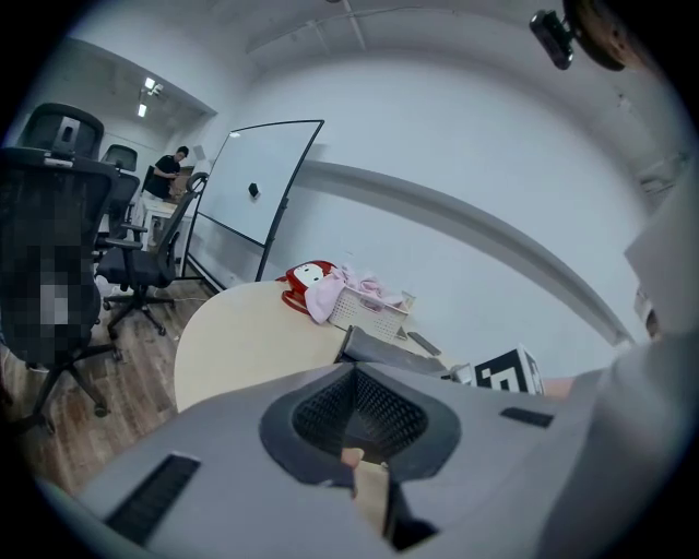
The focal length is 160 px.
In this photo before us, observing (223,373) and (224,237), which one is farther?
(224,237)

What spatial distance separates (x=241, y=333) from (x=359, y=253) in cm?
82.3

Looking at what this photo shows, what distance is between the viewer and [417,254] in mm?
926

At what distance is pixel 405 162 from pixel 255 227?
99.1 cm

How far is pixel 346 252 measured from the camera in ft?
3.458

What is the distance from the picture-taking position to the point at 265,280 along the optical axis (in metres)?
1.255

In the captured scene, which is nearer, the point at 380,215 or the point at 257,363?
the point at 257,363

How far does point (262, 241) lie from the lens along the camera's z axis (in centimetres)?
92.0

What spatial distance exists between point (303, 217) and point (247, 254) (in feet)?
2.094

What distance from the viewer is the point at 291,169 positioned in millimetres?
849

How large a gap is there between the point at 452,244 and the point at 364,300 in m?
0.715

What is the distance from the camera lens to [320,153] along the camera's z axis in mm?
939

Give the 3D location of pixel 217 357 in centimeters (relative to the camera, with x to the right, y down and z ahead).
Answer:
(-23.4, 13.6, 22.6)

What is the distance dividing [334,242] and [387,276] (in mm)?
409

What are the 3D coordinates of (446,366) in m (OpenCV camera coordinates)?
(0.359, 0.330, 0.536)

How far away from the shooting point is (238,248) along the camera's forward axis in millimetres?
1348

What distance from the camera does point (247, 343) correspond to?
11.64 inches

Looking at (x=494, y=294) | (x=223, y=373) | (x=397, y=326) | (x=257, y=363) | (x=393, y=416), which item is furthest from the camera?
(x=494, y=294)

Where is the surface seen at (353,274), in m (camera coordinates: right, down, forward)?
(0.006, -0.021, 0.617)

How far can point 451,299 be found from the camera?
876 millimetres

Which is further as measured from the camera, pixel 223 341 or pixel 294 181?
pixel 294 181

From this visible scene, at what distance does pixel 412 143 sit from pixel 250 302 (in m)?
1.137

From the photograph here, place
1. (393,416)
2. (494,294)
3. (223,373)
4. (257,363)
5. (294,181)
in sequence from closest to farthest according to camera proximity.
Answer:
1. (393,416)
2. (223,373)
3. (257,363)
4. (494,294)
5. (294,181)
